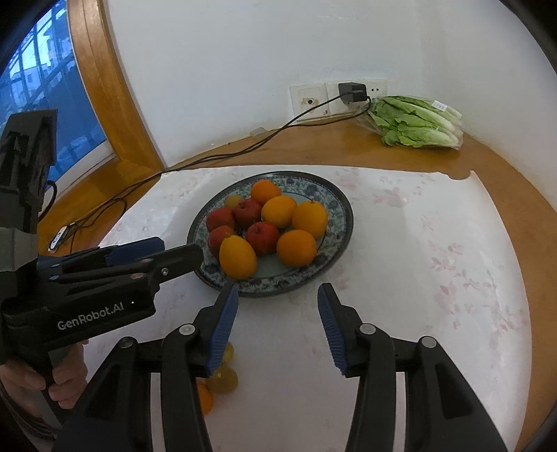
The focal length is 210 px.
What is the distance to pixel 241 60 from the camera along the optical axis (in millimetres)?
334

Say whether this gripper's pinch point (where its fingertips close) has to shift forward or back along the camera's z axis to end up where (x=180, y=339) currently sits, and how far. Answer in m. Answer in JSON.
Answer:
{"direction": "back", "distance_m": 0.061}

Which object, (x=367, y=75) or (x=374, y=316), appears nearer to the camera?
(x=374, y=316)

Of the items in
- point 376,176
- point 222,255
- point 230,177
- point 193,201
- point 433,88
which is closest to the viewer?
point 222,255

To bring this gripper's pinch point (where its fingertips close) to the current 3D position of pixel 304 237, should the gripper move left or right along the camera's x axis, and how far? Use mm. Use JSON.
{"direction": "right", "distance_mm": 20}

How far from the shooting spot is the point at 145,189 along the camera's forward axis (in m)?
0.401

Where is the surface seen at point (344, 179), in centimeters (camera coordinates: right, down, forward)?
(8.8, -7.2, 27.1)

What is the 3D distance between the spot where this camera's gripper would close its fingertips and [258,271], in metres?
0.066

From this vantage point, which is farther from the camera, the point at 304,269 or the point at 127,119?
the point at 127,119

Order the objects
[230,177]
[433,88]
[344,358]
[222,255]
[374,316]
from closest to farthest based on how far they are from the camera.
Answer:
[344,358] < [374,316] < [222,255] < [230,177] < [433,88]

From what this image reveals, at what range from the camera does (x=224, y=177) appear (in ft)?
1.132

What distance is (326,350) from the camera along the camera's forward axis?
0.454 feet

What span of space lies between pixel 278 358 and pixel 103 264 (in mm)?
157

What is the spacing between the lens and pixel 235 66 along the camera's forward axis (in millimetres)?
342

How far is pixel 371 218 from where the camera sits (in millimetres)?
215

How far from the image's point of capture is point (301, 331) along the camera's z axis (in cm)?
15.3

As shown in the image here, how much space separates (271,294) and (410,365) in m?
0.114

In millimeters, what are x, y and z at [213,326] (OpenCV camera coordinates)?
(-26, 38, 80)

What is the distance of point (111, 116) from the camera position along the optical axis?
1.012 feet

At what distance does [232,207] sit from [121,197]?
377mm

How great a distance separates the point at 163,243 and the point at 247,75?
391 mm

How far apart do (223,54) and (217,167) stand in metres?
0.249

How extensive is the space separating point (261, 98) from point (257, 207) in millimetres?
330

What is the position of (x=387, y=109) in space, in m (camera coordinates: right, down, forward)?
(0.212, -0.239, 0.326)

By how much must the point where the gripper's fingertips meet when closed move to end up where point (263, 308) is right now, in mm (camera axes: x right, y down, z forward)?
(-13, 26, 43)

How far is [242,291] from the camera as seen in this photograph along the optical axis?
0.549 ft

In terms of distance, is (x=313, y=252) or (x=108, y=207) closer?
(x=313, y=252)
